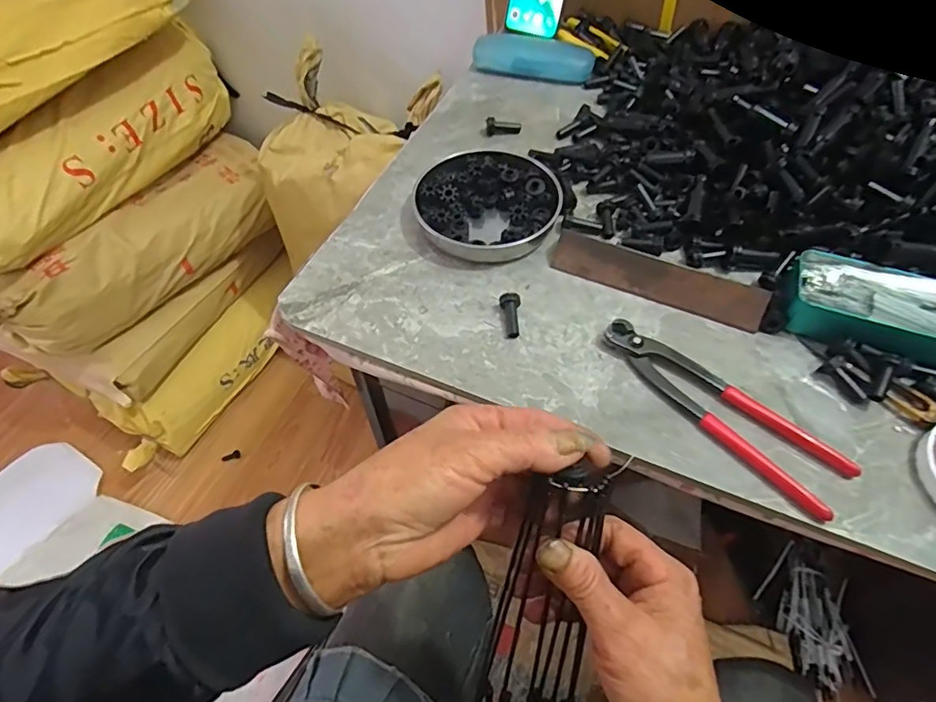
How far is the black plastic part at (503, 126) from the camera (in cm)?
60.1
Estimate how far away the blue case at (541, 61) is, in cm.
66.1
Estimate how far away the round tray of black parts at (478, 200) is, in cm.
52.2
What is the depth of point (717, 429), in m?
0.395
